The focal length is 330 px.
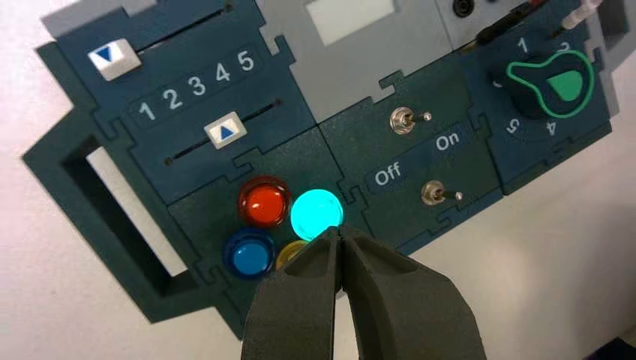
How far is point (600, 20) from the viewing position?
9.17 inches

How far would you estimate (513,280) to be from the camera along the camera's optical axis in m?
0.358

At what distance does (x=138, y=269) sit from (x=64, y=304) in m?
0.136

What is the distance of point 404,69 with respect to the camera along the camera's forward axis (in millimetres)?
199

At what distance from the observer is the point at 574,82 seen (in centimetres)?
20.1

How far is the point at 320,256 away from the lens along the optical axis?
0.335 feet

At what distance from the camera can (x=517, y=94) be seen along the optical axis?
0.686ft

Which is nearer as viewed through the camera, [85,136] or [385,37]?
[85,136]

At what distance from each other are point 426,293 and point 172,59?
6.55 inches

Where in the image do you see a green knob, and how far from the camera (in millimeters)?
(551,85), 199 millimeters

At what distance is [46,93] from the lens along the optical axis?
234 millimetres

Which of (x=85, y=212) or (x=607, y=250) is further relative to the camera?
(x=607, y=250)

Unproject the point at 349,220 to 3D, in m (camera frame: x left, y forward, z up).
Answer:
(-0.021, 0.209, -0.024)

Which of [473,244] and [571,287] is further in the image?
[571,287]

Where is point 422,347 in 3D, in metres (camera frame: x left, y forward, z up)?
(-0.023, 0.069, -0.035)

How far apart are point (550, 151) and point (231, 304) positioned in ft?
0.799

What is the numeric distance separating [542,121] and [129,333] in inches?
14.46

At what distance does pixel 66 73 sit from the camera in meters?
0.162
